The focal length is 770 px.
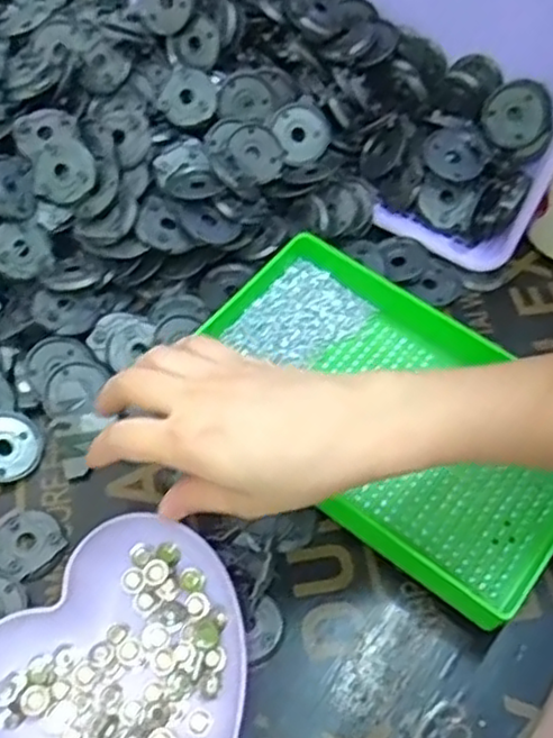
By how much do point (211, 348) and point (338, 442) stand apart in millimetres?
88

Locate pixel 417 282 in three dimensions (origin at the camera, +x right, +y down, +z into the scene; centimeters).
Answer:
(9.9, -6.1, 54.7)

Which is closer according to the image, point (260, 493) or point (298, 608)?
point (260, 493)

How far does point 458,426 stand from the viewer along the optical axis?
340 mm

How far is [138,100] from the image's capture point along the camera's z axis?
54.7cm

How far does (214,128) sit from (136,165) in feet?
0.23

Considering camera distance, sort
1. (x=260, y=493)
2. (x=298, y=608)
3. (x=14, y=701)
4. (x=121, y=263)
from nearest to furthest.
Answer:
(x=260, y=493)
(x=14, y=701)
(x=298, y=608)
(x=121, y=263)

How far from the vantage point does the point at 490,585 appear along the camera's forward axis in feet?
1.40

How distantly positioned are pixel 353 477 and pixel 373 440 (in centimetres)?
2.0

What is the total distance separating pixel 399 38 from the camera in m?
0.56

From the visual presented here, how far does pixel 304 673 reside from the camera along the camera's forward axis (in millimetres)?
411

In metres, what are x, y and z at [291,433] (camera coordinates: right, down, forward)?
(0.007, 0.029, 0.346)

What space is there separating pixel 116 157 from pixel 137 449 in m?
0.25

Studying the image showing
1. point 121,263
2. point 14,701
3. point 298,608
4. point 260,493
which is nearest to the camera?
point 260,493

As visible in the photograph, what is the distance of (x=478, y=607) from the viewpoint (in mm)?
402

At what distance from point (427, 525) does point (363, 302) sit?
15.8cm

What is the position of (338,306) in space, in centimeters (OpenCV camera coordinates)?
(4.2, -4.2, 52.5)

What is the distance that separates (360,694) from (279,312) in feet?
0.79

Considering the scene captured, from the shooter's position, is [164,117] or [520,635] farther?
[164,117]

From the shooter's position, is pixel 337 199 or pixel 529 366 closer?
pixel 529 366

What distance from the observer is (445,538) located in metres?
0.44

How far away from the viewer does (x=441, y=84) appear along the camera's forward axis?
0.57 meters

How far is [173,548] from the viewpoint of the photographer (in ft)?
1.43
